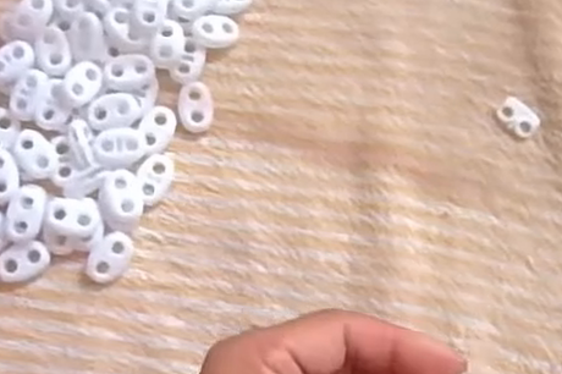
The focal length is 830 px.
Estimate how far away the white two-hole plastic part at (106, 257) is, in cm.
34.5
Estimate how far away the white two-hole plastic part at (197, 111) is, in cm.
36.4
